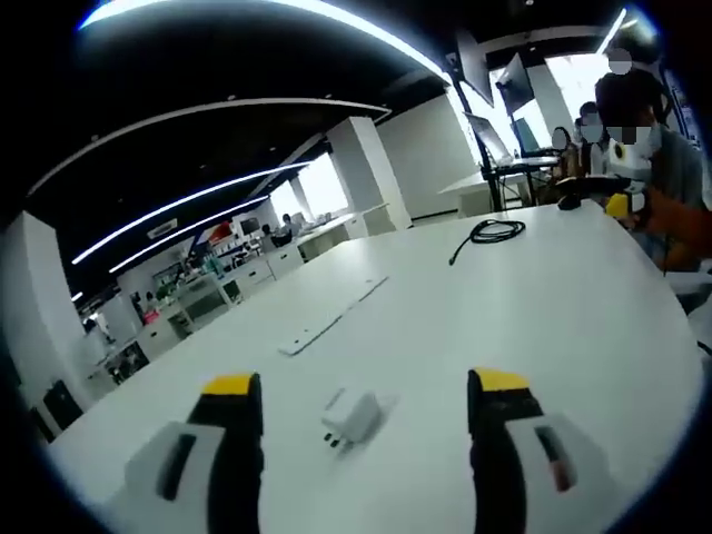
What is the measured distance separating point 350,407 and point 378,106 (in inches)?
204.20

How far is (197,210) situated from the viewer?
4.844 metres

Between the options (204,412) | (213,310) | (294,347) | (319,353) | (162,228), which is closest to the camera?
(204,412)

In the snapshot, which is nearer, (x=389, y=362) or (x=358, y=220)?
(x=389, y=362)

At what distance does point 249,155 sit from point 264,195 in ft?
6.822

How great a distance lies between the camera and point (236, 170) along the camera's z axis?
426.2 centimetres

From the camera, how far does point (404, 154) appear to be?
16.637 feet

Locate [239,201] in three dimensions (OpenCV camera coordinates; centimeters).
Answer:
(-331.7, -176.4, 565.0)

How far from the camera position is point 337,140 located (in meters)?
4.372

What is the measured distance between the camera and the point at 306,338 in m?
0.398

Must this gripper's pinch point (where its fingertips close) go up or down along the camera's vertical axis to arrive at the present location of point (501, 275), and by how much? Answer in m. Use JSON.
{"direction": "up", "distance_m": 0.035}

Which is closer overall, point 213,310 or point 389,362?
point 389,362

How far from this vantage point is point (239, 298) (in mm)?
2004

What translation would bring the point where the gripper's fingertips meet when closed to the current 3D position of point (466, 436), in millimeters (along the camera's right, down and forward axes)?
(87, 86, 12)

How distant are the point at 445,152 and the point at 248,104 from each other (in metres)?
3.964

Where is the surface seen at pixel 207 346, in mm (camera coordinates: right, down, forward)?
(-431, 225, 528)

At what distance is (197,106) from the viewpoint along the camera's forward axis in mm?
1577

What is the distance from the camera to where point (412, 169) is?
512.3 cm

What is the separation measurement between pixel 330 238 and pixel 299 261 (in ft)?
3.071

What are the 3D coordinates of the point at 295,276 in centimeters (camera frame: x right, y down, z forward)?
(-26.3, 4.0, 91.7)

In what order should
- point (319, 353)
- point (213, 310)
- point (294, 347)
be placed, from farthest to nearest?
point (213, 310), point (294, 347), point (319, 353)

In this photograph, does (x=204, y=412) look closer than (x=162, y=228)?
Yes

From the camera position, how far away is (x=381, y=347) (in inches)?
11.94

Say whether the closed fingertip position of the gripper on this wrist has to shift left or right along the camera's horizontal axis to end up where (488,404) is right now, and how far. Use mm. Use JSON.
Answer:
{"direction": "right", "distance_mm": 50}

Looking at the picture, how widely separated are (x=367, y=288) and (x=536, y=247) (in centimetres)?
37.5

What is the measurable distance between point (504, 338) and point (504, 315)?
4.5 centimetres

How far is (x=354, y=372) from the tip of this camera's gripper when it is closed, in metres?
0.171
